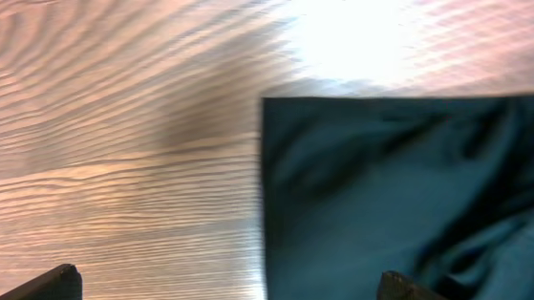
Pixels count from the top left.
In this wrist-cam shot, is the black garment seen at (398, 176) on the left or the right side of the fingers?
right
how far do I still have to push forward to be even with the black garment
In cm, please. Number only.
10.9
